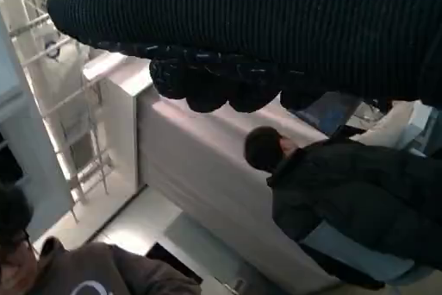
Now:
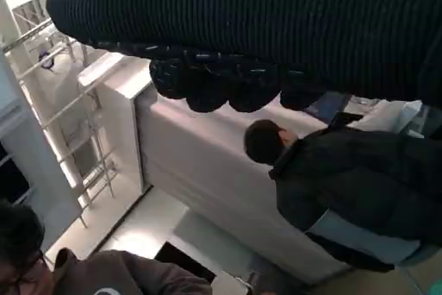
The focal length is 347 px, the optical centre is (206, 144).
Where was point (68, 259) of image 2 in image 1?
[55, 248]
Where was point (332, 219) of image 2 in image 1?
[327, 231]
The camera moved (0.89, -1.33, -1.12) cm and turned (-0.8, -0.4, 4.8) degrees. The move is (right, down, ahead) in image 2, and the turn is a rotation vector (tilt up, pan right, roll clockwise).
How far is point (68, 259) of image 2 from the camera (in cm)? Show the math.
Match in image 1: (55, 248)
Lens distortion: small
With the camera's turn undone = (55, 248) rotated by (0.8, 0.4, -4.8) degrees = (67, 255)
Disparity in y = 255 - 259 = -4 px, too small to triangulate
Depth by eye ≈ 74.7 cm
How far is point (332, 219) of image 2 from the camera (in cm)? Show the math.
Match in image 1: (327, 231)
Lens distortion: small
With the camera's turn undone = (327, 231) rotated by (0.8, 0.4, -4.8) degrees = (336, 216)
Disparity in x = 336 - 332 = 4 px, too small to triangulate
Depth by eye ≈ 103.3 cm
